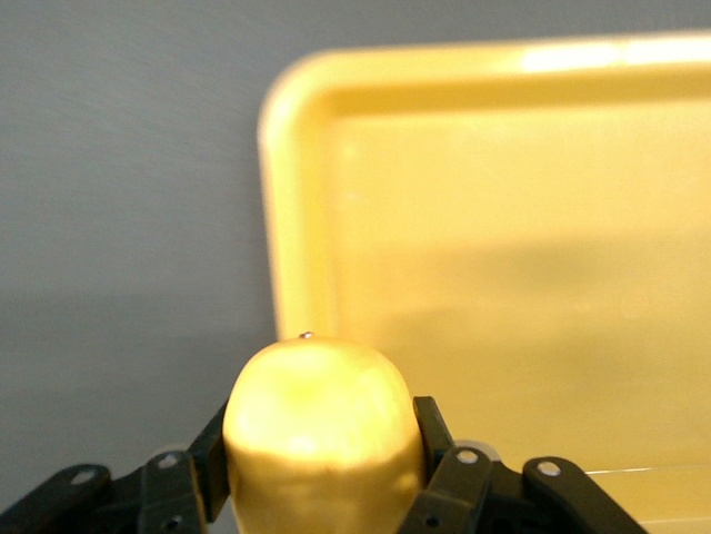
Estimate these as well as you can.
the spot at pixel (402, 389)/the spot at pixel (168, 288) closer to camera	The spot at pixel (402, 389)
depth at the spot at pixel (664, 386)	25.1 cm
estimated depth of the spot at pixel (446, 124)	22.3 cm
